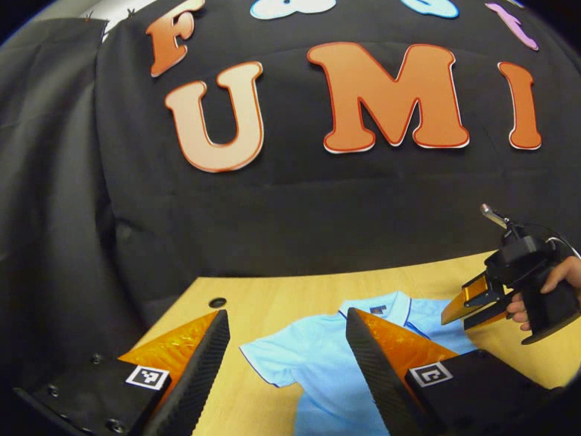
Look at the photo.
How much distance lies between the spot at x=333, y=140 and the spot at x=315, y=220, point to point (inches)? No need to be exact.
10 inches
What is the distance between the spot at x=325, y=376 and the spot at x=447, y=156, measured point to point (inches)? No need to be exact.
25 inches
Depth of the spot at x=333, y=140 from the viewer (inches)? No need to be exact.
21 inches
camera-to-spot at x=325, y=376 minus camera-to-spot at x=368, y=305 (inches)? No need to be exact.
-8 inches
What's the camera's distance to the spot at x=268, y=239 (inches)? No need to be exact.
27 inches
